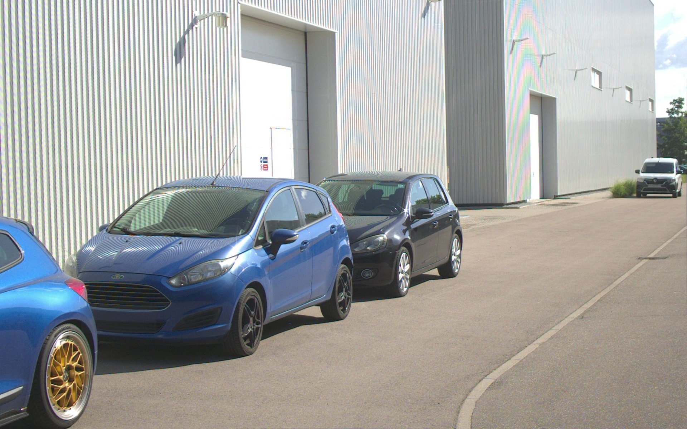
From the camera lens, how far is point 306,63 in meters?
25.9

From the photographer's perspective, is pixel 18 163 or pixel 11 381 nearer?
pixel 11 381

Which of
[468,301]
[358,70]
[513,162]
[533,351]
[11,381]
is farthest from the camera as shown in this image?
[513,162]

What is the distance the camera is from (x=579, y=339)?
11277 millimetres

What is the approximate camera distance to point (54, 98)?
51.7 ft

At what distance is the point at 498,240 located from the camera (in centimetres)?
2508

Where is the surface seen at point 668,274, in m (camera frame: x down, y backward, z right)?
(0.92, -17.77, 4.74)

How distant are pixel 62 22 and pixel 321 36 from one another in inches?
433

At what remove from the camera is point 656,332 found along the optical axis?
1139cm

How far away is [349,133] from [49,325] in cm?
1962

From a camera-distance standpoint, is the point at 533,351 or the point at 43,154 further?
the point at 43,154

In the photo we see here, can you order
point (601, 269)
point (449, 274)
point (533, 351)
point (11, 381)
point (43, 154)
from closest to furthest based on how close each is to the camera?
point (11, 381) → point (533, 351) → point (43, 154) → point (449, 274) → point (601, 269)

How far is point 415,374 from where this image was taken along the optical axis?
9494 millimetres

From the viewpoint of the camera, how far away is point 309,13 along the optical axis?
2422 cm

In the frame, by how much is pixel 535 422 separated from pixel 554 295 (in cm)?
767

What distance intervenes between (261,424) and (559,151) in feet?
155

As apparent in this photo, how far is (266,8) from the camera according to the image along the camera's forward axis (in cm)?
2221

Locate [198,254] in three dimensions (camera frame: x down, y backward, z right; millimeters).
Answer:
(358, -10029, -1167)

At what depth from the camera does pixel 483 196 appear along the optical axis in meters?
43.6

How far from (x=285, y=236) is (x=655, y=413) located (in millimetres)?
4082

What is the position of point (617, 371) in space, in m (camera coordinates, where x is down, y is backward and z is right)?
(1.22, -9.27, 2.08)

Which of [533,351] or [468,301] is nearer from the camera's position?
[533,351]

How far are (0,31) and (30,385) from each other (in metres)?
8.69
